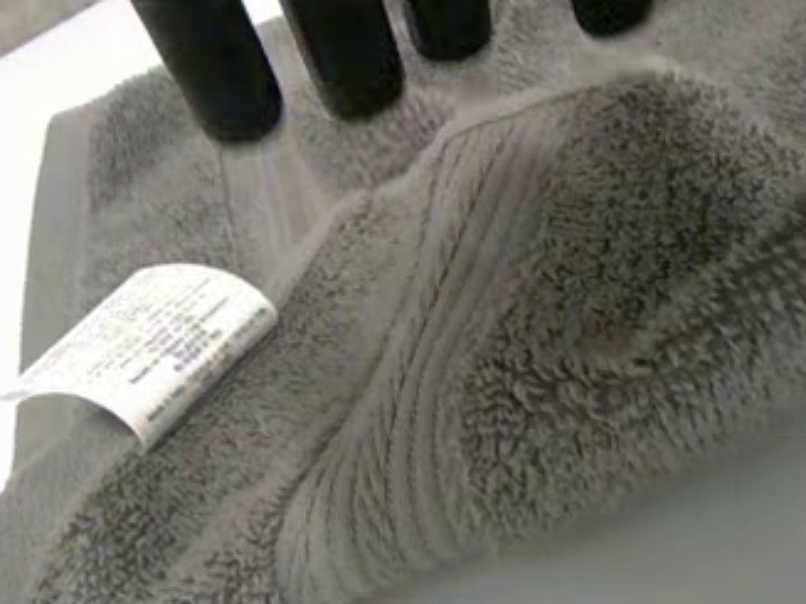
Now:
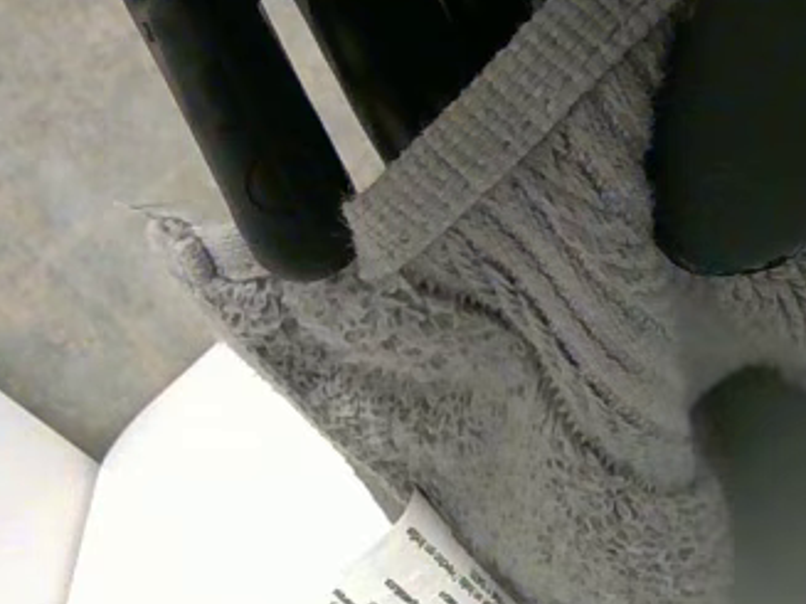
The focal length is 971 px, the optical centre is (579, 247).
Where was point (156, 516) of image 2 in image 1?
out of view
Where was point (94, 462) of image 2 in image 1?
out of view
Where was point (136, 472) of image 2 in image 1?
out of view
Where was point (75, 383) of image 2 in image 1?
out of view
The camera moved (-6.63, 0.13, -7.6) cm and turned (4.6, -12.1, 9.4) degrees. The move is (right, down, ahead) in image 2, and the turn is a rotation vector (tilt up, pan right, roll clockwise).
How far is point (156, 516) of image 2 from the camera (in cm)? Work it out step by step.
In image 1: out of view, so can't triangulate
Depth by eye ~ 59.2 cm
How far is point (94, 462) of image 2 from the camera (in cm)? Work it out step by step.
In image 1: out of view, so can't triangulate
Depth by eye ~ 74.4 cm
